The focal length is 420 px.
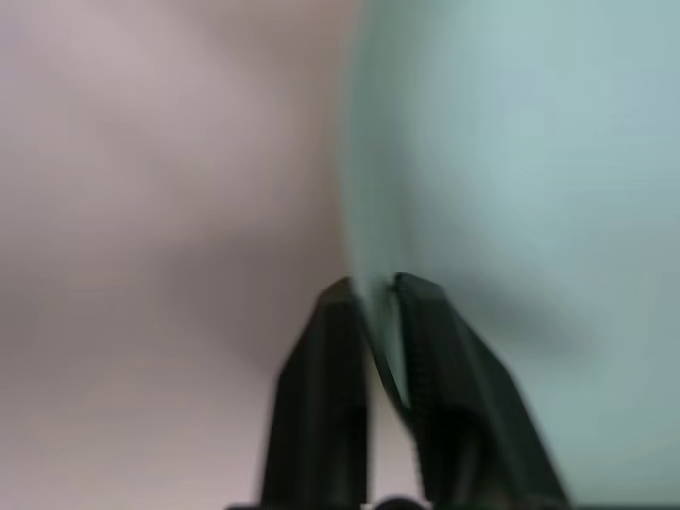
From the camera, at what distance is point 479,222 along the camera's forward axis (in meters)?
0.101

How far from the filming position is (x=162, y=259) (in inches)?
4.06

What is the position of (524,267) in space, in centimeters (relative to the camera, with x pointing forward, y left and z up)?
(10.1, -4.6, -0.3)

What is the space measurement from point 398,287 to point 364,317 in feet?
0.037

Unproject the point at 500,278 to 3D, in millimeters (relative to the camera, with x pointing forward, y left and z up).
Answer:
(101, -40, -6)

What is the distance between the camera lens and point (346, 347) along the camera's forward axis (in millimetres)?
71

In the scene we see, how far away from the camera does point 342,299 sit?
0.262ft

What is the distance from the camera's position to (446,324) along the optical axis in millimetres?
74

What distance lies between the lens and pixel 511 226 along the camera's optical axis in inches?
3.99

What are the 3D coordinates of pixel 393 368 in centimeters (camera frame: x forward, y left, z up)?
(8.1, -1.1, -2.2)

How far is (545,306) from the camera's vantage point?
10.1cm

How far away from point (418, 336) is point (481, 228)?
0.040 m

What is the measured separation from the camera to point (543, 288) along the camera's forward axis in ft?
0.332

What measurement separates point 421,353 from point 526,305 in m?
0.044

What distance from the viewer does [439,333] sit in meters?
0.073
